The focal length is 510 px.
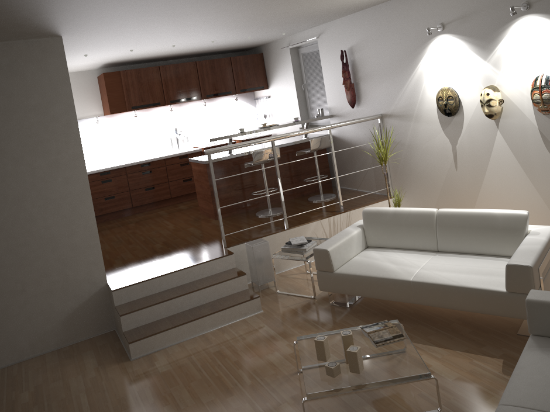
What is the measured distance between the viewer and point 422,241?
4.62 m

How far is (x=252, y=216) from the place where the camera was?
666 centimetres

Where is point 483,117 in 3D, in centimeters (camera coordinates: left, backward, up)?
(-202, -492, 86)

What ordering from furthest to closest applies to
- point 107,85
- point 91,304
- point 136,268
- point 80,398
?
point 107,85 → point 136,268 → point 91,304 → point 80,398

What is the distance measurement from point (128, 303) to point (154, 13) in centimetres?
261

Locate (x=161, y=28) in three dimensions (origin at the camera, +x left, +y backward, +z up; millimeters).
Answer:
(1144, -4946, 1778)

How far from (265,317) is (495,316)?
192 centimetres

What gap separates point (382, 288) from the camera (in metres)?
4.29

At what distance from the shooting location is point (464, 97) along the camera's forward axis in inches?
198

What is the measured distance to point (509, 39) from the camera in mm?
4408

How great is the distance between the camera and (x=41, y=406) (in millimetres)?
4009

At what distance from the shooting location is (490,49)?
15.1 feet

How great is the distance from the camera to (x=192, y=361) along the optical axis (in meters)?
4.28

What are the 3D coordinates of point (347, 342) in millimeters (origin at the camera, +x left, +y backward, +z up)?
(-450, -3357, -831)

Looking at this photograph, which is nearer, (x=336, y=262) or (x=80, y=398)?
(x=80, y=398)

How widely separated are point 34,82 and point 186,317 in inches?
98.5

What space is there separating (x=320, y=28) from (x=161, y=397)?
507 cm

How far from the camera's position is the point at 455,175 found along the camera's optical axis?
5.46 metres

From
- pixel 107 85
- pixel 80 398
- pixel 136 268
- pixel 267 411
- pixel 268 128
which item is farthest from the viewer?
pixel 107 85

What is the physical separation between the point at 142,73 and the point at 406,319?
5.46 m

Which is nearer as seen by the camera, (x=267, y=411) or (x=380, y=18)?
(x=267, y=411)

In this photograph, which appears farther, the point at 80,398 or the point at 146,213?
the point at 146,213

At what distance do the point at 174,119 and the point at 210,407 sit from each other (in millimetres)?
5921
